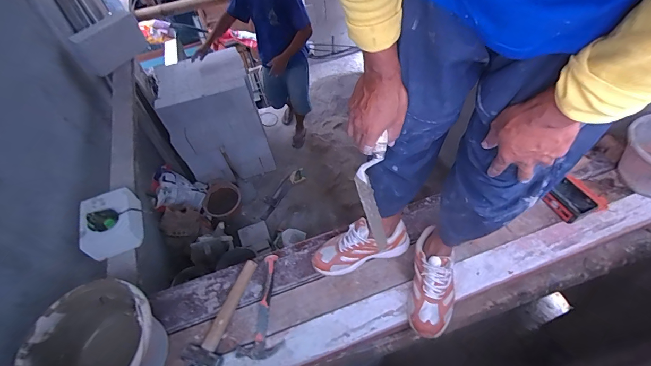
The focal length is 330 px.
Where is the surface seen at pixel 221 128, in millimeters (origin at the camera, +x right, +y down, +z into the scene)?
(-709, -370, 2216)

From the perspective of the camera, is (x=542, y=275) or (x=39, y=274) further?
(x=39, y=274)

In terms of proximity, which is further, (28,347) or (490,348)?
(490,348)

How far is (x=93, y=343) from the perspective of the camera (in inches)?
32.14

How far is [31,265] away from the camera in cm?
120.6

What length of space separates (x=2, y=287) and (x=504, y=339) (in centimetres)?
232.7

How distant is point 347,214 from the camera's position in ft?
7.455

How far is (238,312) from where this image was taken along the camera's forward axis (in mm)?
902

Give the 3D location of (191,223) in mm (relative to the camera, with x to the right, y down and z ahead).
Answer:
(-839, 251, 2040)

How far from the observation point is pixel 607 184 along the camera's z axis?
3.395 feet

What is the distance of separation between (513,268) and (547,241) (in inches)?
5.50

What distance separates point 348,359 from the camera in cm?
92.2

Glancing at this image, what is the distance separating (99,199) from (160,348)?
0.558 m

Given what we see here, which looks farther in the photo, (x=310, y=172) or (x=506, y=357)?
(x=310, y=172)

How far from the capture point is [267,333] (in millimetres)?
852

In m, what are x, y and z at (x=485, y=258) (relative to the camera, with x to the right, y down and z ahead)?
(0.450, 0.213, 0.920)

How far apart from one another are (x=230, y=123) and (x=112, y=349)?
1621 millimetres

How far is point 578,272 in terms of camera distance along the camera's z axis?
984mm

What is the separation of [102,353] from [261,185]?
1.743 m

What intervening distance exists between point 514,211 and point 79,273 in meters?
1.550

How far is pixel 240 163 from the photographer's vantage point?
2.428 metres

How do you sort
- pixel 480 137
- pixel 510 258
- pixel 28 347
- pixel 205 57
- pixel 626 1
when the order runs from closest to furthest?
pixel 626 1 → pixel 480 137 → pixel 28 347 → pixel 510 258 → pixel 205 57

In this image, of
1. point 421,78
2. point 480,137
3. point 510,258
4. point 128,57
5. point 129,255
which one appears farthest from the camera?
point 128,57
